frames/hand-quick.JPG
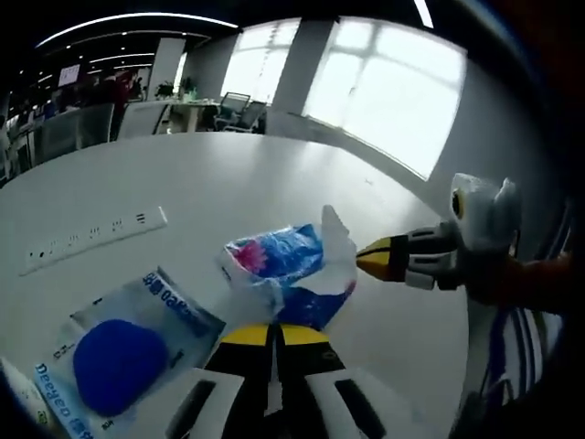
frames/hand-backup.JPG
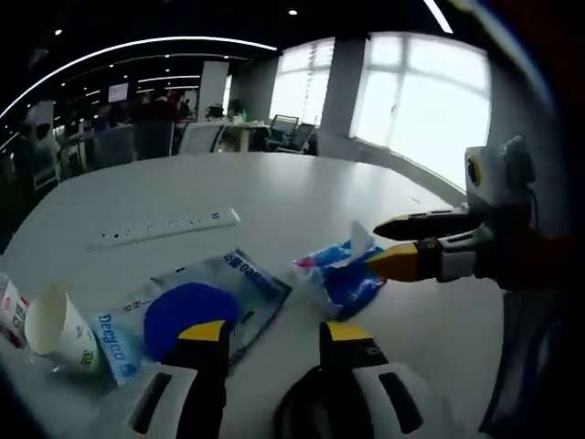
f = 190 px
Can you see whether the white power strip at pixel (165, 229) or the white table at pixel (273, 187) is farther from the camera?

It would be the white table.

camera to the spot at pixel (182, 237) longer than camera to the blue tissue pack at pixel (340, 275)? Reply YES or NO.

YES

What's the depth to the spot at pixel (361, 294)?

21.9 centimetres or so.

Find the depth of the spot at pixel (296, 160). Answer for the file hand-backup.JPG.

68.7 centimetres from the camera.

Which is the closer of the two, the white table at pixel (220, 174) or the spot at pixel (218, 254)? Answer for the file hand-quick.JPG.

The spot at pixel (218, 254) is nearer.

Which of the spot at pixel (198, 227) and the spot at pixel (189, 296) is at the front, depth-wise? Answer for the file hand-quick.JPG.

Should be the spot at pixel (189, 296).

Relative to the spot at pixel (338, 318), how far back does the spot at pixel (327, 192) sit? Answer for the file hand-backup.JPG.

The spot at pixel (327, 192) sits 27.7 centimetres further back.

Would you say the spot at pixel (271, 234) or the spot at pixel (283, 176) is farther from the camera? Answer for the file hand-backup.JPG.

The farther one is the spot at pixel (283, 176).

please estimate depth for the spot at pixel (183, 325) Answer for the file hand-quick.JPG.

Maybe 15.4 centimetres.

